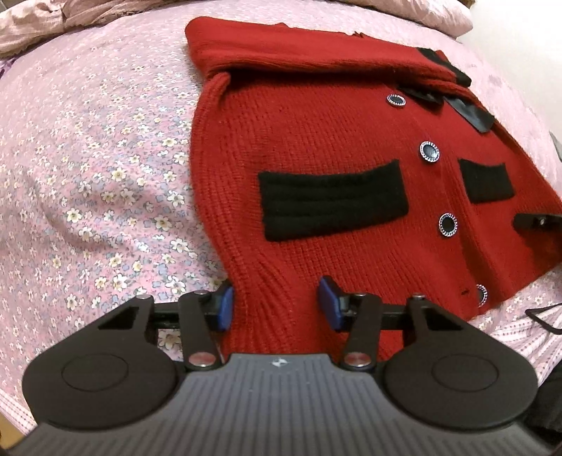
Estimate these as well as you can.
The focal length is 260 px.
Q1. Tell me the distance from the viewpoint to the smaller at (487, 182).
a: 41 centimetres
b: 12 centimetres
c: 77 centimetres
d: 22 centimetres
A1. d

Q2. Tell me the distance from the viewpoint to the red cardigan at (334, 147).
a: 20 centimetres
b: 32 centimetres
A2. a

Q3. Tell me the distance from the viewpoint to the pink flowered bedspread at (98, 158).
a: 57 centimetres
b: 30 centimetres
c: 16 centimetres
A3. c

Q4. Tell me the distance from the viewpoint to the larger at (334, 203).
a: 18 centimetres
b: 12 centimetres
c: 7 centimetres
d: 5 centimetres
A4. a

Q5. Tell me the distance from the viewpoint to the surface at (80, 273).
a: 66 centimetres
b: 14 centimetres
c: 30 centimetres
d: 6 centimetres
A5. b

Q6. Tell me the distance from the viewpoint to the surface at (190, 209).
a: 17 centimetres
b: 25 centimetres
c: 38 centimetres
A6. a

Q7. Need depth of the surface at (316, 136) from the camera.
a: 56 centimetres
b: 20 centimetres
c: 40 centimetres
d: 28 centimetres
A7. b

